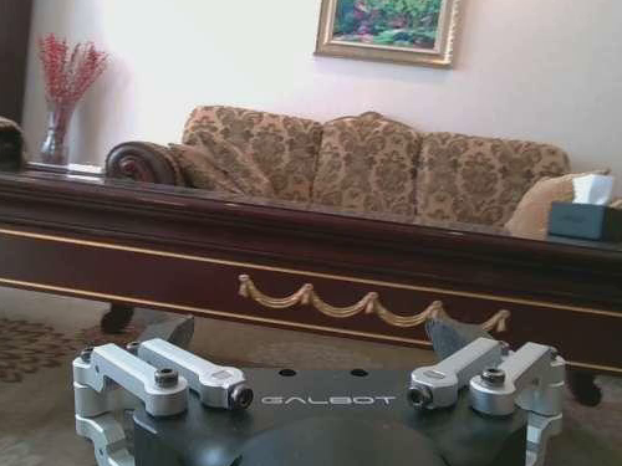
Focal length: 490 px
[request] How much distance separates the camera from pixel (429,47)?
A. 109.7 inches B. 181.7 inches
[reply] A
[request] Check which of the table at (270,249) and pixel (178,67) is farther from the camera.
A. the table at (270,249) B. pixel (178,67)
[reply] B
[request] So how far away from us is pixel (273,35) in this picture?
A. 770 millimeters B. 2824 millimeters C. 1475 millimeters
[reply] B
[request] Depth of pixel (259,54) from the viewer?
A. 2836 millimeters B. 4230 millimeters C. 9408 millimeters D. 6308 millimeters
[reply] A
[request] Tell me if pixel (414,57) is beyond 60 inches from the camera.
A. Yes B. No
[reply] A
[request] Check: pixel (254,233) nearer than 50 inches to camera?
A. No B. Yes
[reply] B
